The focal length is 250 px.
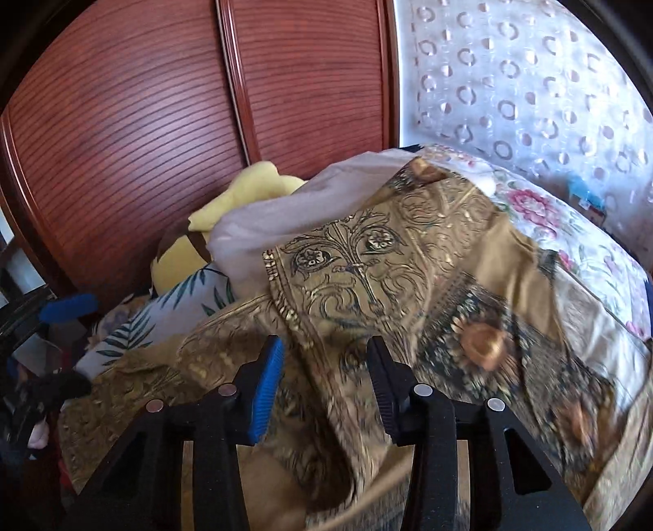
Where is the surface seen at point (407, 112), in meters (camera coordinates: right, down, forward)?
(0.653, -1.376, 1.676)

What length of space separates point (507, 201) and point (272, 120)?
0.768m

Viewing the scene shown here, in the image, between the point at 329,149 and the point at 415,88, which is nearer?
the point at 329,149

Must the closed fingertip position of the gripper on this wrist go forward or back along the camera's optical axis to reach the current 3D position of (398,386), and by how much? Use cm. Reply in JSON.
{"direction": "back", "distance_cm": 4.8}

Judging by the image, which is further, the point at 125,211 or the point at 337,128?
the point at 337,128

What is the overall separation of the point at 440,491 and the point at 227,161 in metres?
0.786

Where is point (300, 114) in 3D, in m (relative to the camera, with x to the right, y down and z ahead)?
(-0.082, -0.554, 0.711)

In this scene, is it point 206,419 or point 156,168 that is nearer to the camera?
point 206,419

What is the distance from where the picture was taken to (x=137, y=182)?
1.617 ft

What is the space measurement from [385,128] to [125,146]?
3.381ft

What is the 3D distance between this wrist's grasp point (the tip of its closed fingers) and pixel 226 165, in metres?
0.703

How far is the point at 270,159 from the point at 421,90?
1.561m

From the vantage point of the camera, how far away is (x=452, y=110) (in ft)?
4.526

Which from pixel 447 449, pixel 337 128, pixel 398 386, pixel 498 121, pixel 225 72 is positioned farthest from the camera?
pixel 498 121

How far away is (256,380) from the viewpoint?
85 mm

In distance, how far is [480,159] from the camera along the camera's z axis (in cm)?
89.9

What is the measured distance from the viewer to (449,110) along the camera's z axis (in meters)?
1.395

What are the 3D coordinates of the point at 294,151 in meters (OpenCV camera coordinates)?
(-0.105, -0.444, 0.782)

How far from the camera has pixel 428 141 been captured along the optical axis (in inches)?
66.68

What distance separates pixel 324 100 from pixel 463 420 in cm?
95.7

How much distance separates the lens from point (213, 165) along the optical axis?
62.2 cm

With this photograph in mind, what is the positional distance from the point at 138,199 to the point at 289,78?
560mm

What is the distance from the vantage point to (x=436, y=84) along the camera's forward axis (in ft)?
4.367

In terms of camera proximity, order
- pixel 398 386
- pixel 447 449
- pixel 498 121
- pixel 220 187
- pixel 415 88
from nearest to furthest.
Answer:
pixel 447 449 → pixel 398 386 → pixel 220 187 → pixel 498 121 → pixel 415 88

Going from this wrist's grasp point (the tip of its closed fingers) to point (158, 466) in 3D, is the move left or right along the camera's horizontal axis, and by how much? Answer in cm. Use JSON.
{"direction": "left", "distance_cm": 4.4}

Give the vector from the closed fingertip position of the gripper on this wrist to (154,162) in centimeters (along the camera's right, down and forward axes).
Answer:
(-43.4, -34.6, 37.0)

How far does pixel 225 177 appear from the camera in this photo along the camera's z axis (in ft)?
2.199
